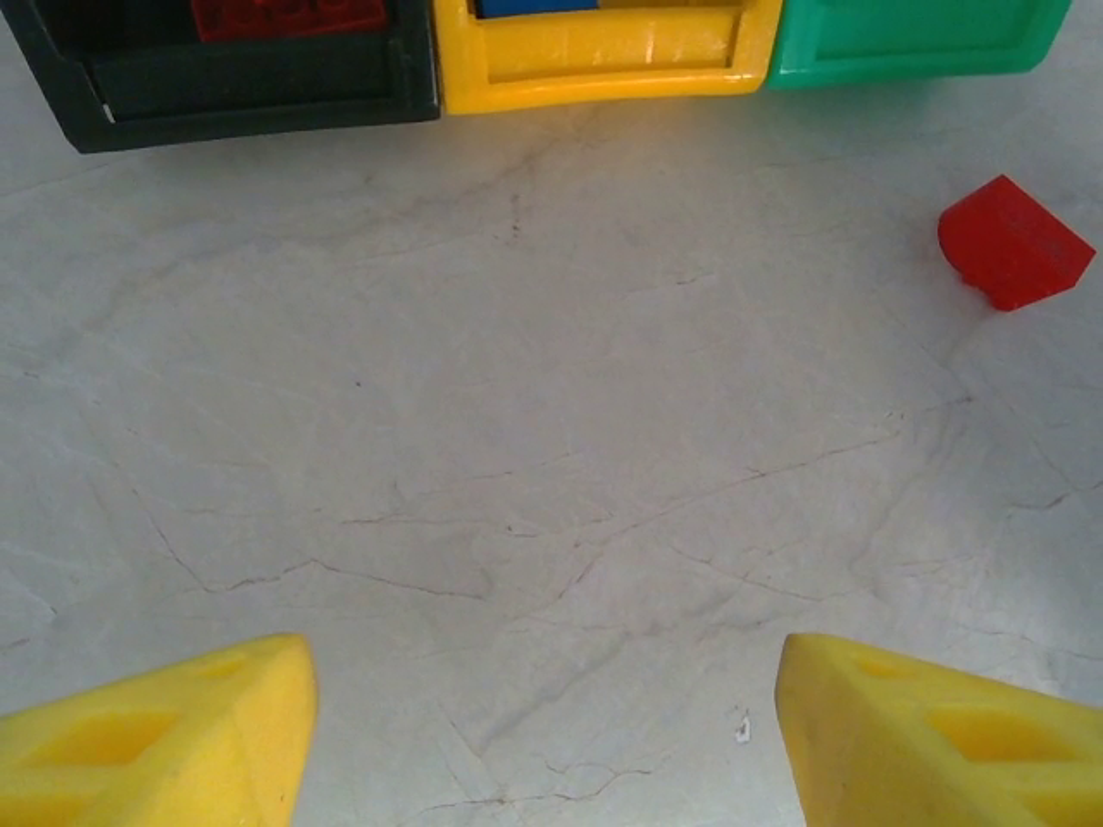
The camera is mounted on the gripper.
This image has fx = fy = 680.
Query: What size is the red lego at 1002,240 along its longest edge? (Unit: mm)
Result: Roughly 52 mm at its longest.
